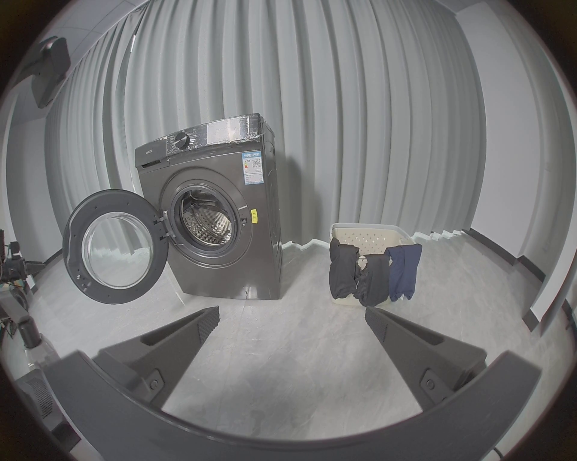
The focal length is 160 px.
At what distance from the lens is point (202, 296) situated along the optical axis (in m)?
0.803

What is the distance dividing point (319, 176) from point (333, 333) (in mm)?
1001

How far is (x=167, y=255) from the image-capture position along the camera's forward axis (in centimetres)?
61.0

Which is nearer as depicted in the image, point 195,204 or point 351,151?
point 195,204

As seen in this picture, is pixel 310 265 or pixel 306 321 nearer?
pixel 306 321

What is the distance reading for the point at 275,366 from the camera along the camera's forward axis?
0.481 metres

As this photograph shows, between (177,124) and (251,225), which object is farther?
(177,124)

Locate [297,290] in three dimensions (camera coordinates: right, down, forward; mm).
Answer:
(48, 349, 860)

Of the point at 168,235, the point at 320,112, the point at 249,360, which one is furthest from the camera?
the point at 320,112

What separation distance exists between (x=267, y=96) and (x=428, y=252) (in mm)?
1720

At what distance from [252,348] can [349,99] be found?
1.530 metres

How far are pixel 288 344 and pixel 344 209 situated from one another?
39.84 inches

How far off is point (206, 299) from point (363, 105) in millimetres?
1597

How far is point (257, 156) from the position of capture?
19.40 inches

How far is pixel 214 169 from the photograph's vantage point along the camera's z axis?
510 mm

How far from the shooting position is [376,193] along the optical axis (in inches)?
43.61

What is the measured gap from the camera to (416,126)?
35.15 inches

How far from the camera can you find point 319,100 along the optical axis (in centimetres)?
86.9

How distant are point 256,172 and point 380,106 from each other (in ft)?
3.502

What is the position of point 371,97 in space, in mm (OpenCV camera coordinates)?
(583, -939, 822)

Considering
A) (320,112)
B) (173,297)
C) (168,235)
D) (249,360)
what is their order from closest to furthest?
(249,360)
(168,235)
(173,297)
(320,112)

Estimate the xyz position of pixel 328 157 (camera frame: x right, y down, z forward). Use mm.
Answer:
(271, -509, 1017)

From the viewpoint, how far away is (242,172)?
0.515 m
